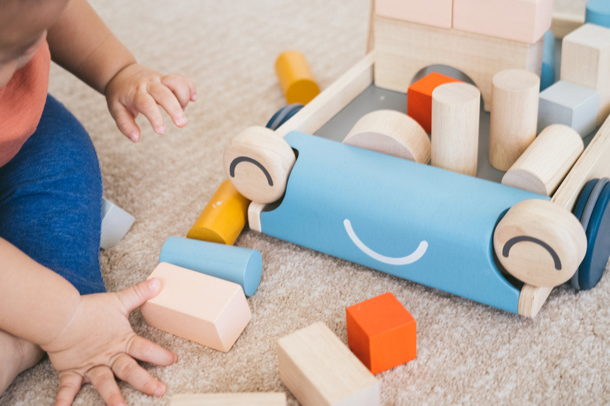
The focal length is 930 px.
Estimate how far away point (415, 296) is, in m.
0.708
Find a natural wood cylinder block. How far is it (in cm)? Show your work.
Pixel: (512, 116)
Edge pixels: (504, 170), (519, 70)
Span in pixels = sqrt((519 - 504)**2 + (170 - 70)**2) = 101 px
Physical span ~ 7.7 cm
Distance from the camera = focal length * physical span / span in pixels = 930 * 7.7 / 101 = 70.9 cm
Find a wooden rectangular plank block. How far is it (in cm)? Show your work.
Pixel: (446, 51)
Edge pixels: (375, 49), (542, 60)
Span in pixels = sqrt((542 - 375)**2 + (60 - 49)**2) = 167 px
Physical span ~ 14.5 cm
Distance from the camera = focal length * physical span / span in pixels = 930 * 14.5 / 167 = 80.7 cm
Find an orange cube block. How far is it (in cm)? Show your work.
Pixel: (381, 333)
Edge pixels: (364, 301), (397, 365)
Span in pixels = sqrt((397 - 364)**2 + (365 - 301)**2) = 72 px
Physical span ~ 5.1 cm
Distance from the camera = focal length * physical span / span in pixels = 930 * 5.1 / 72 = 65.9 cm
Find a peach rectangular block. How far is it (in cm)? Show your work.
Pixel: (197, 307)
Edge pixels: (148, 277), (246, 324)
Span in pixels = sqrt((246 - 148)**2 + (324 - 277)**2) = 109 px
Physical span ~ 7.9 cm
Distance from the camera = focal length * physical span / span in pixels = 930 * 7.9 / 109 = 67.4 cm
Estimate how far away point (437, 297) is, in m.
0.704
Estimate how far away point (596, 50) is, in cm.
72.8
